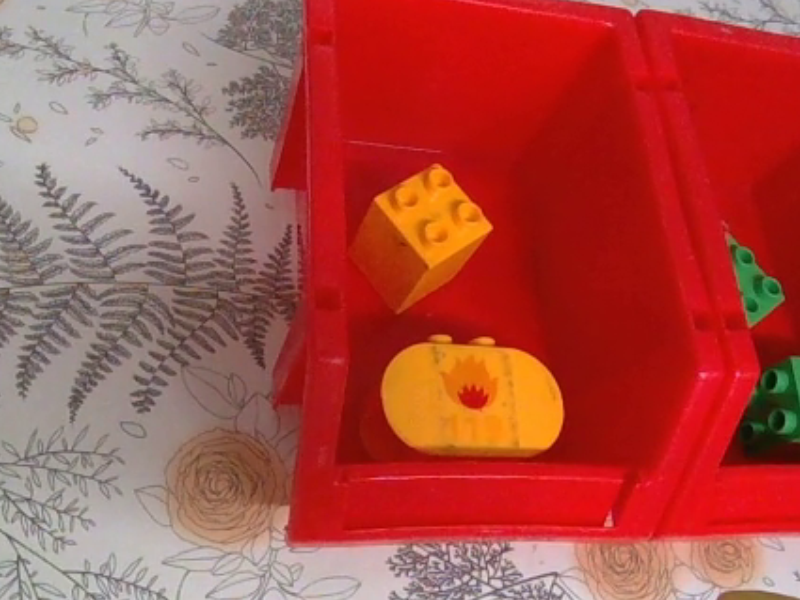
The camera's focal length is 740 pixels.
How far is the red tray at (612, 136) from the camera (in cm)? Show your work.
Real size ≈ 18.2 cm
Edge pixels: (596, 6), (596, 536)
Size in pixels = 536 − 6 = 530 px
Distance = focal length × real size ÷ size in pixels = 740 × 18.2 ÷ 530 = 25.4 cm
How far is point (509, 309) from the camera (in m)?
0.291
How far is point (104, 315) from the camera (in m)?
0.260
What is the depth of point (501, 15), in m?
0.248
